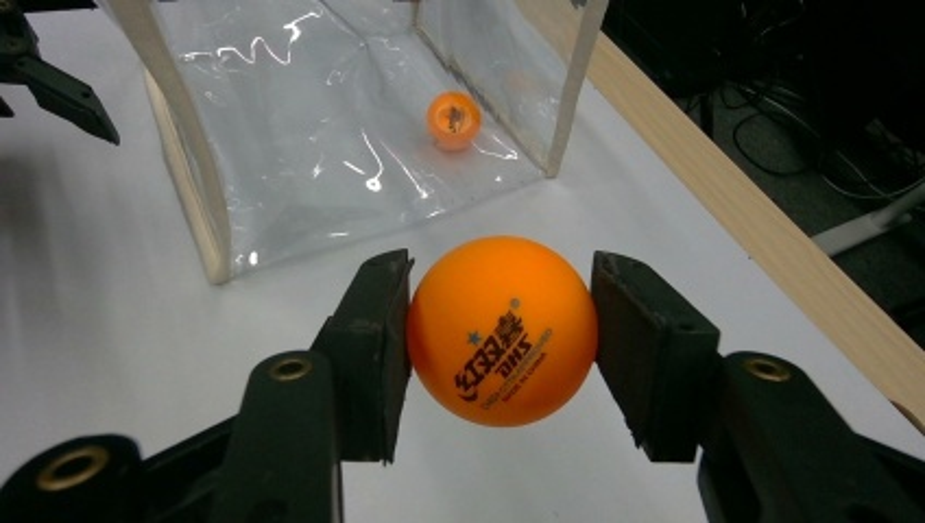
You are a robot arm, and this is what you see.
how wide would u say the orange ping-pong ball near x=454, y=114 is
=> around 3.6cm
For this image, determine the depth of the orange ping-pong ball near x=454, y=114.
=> around 33.3cm
